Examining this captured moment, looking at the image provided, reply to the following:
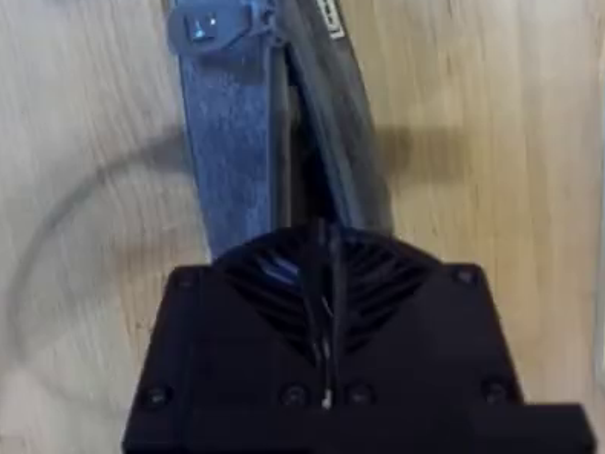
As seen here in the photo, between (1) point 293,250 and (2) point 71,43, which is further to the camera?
(2) point 71,43

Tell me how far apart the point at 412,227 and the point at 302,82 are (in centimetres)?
12.8

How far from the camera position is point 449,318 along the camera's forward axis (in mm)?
132

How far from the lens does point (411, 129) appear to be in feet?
0.989

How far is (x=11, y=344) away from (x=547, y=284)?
0.969ft

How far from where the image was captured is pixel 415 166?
305mm

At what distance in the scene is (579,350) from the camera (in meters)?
0.335

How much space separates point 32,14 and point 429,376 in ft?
0.843

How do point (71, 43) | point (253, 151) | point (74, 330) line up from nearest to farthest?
1. point (253, 151)
2. point (71, 43)
3. point (74, 330)

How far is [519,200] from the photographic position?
1.033ft

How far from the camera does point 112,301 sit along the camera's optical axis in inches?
11.69

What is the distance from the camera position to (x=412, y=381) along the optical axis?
0.117 meters

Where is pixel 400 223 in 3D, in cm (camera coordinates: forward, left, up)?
(30.9, -5.4, 0.2)

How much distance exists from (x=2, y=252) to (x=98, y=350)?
6.9cm

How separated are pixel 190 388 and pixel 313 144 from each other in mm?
125

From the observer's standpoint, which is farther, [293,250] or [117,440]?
[117,440]

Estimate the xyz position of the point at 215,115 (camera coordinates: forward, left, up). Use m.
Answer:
(0.236, 0.037, 0.047)

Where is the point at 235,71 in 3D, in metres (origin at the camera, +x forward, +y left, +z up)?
(0.217, 0.026, 0.061)

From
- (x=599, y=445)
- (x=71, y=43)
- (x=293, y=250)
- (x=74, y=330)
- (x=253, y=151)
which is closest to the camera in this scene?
(x=293, y=250)

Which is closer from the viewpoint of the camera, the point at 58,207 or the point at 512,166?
the point at 58,207

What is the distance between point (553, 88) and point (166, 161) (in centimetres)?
21.6

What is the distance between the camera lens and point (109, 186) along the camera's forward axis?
28.8 cm

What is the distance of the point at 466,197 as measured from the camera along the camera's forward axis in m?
0.311
